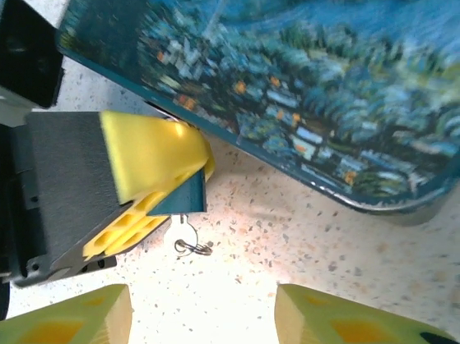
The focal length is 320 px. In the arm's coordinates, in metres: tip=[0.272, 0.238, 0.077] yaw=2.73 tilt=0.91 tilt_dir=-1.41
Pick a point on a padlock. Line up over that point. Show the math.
Padlock: pixel (191, 196)
Going straight down, the gripper lands at: (286, 287)
Error right in the image ≈ -0.017 m
Error up in the image ≈ 0.036 m
Image right, in the arm's axes = (cos(yaw), sin(yaw)) = (cos(2.73), sin(2.73)) = (-0.916, 0.400)
Image up, in the arm's axes = (-sin(yaw), cos(yaw)) = (-0.400, -0.916)
Move = error right · image right + error up · image up = -0.017 · (-0.916, 0.400) + 0.036 · (-0.400, -0.916) = (0.001, -0.040) m
Target = tip + move = (0.272, 0.238) + (0.001, -0.040) = (0.273, 0.198) m
Distance to move = √(0.001² + (-0.040)²) = 0.040 m
Lined up to begin with (within 0.02 m)? 0.040 ≥ 0.02, so no
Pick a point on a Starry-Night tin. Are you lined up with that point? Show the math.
Starry-Night tin: pixel (304, 80)
Going straight down, the gripper lands at: (286, 287)
Error right in the image ≈ 0.038 m
Error up in the image ≈ 0.054 m
Image right, in the arm's axes = (cos(yaw), sin(yaw)) = (cos(2.73), sin(2.73)) = (-0.916, 0.400)
Image up, in the arm's axes = (-sin(yaw), cos(yaw)) = (-0.400, -0.916)
Move = error right · image right + error up · image up = 0.038 · (-0.916, 0.400) + 0.054 · (-0.400, -0.916) = (-0.056, -0.034) m
Target = tip + move = (0.272, 0.238) + (-0.056, -0.034) = (0.216, 0.204) m
Distance to move = √((-0.056)² + (-0.034)²) = 0.066 m
Lined up (within 0.02 m)? 0.066 ≥ 0.02, so no
